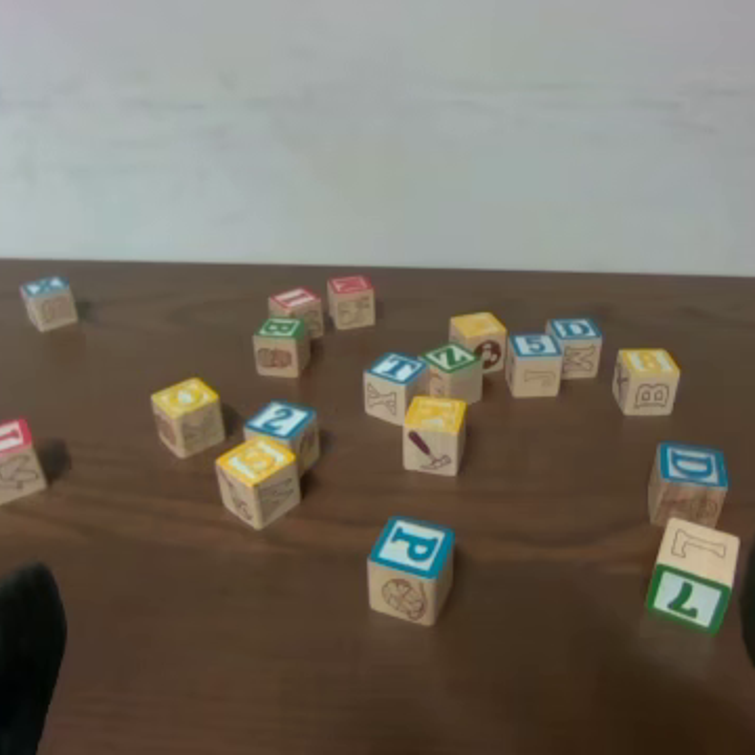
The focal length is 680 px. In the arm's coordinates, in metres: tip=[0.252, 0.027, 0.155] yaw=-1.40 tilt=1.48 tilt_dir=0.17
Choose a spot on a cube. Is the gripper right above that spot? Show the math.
Cube: pixel (412, 552)
Spot straight below the gripper: below the image
Error right in the image: about 0.001 m
Error up in the image: about 0.147 m
Image right, in the arm's axes = (cos(yaw), sin(yaw)) = (cos(-1.40), sin(-1.40)) = (0.170, -0.985)
Image up, in the arm's axes = (-sin(yaw), cos(yaw)) = (0.985, 0.170)
Move = error right * image right + error up * image up = 0.001 * (0.170, -0.985) + 0.147 * (0.985, 0.170) = (0.145, 0.024) m
Target = tip + move = (0.252, 0.027) + (0.145, 0.024) = (0.397, 0.051) m
Length of the move = sqrt(0.145^2 + 0.024^2) = 0.147 m
Lined up (within 0.02 m)? 0.147 >= 0.02, so no
